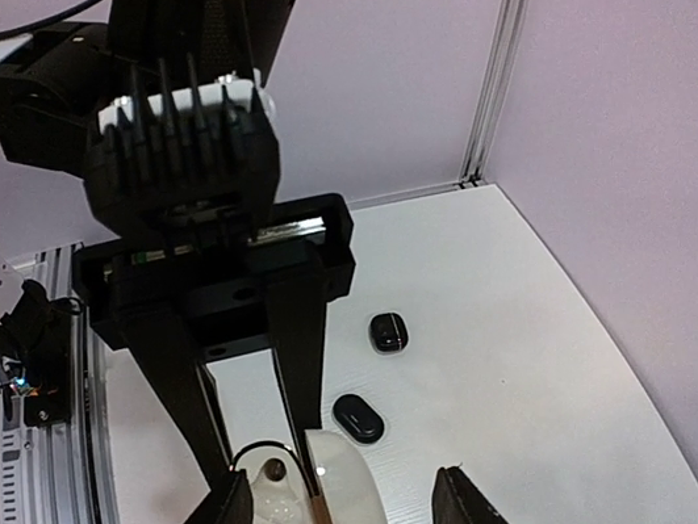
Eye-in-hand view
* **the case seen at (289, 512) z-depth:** 103 millimetres
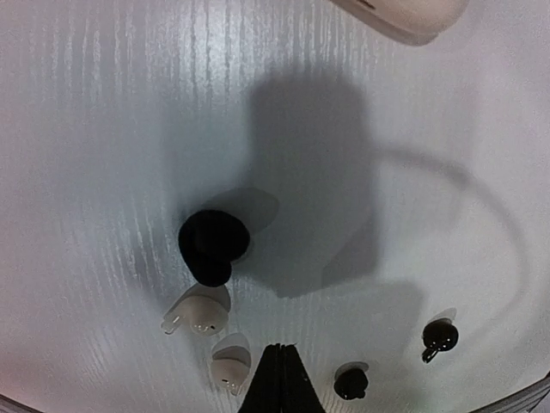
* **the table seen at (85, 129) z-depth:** 82 millimetres
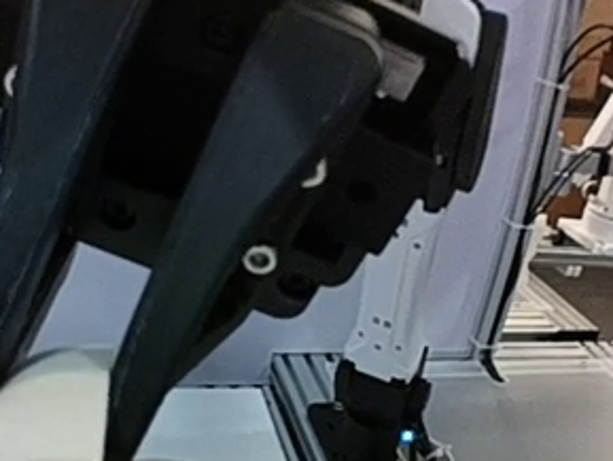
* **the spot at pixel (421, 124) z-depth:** 142 millimetres
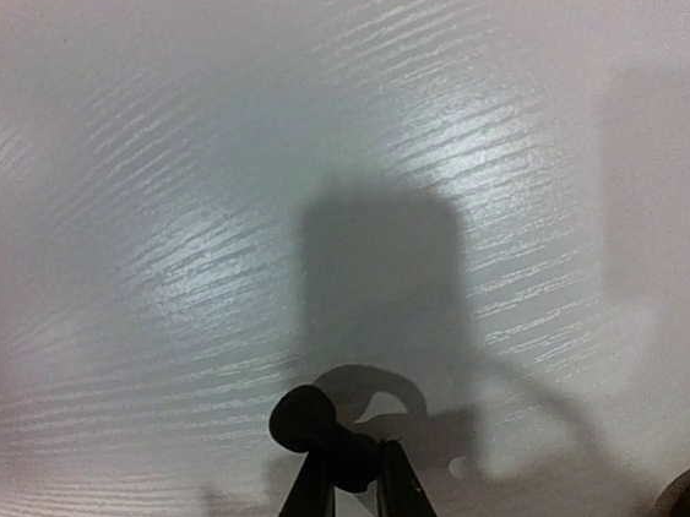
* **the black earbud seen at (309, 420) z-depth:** 87 millimetres
